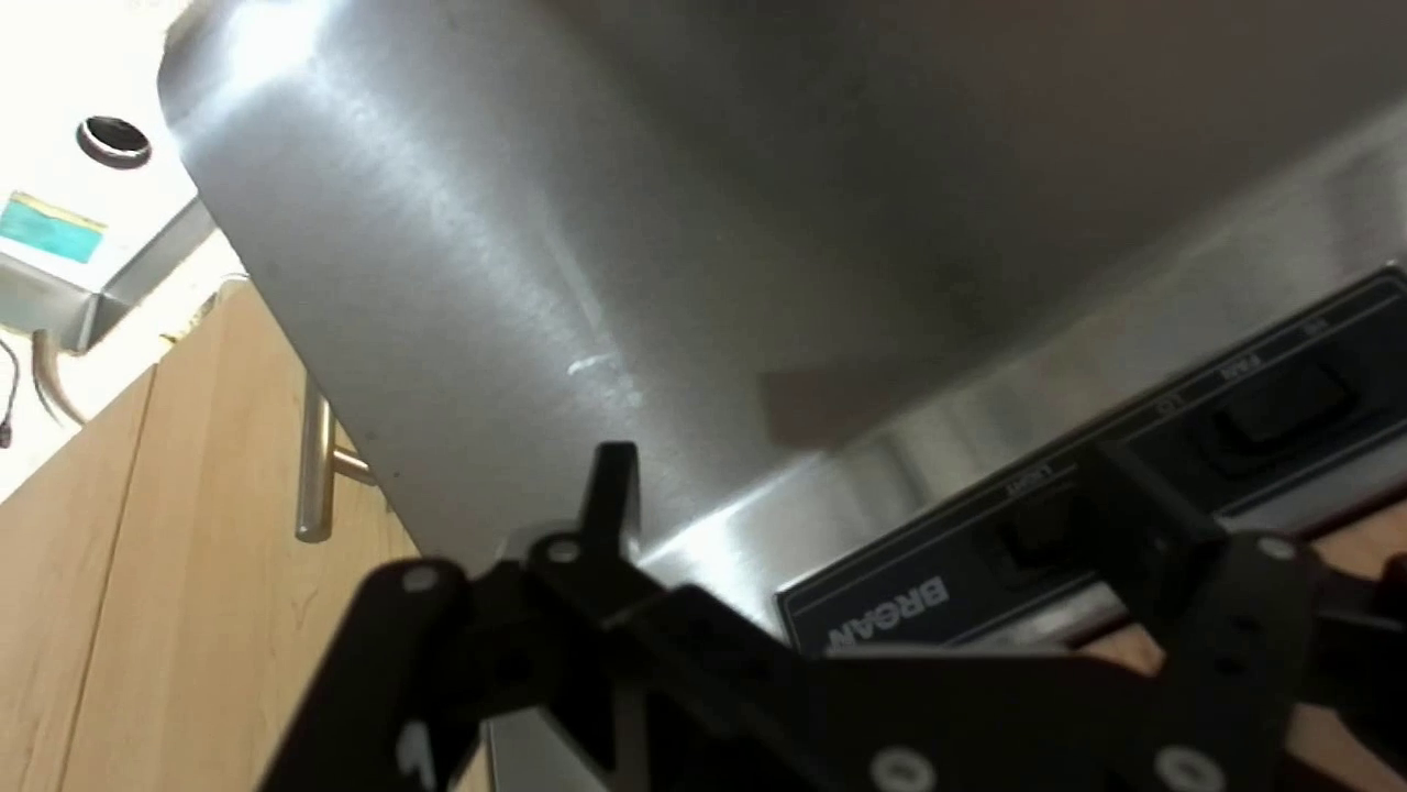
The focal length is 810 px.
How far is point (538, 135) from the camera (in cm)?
16.2
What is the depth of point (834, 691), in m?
0.079
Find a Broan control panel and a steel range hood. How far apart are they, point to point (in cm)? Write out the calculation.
Broan control panel: at (956, 573), depth ≈ 17.8 cm
Steel range hood: at (660, 276), depth ≈ 17.9 cm
Gap in the image plane ≈ 9.3 cm
Depth gap = 17.9 − 17.8 = 0.1 cm
Straight-line distance = √(gap in the image plane² + depth gap²) = √(9.3² + 0.1²) = 9.3 cm
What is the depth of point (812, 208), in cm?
17.2
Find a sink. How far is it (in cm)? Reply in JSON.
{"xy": [157, 267], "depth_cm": 117.8}
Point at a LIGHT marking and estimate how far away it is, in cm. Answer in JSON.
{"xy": [1040, 480], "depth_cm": 17.7}
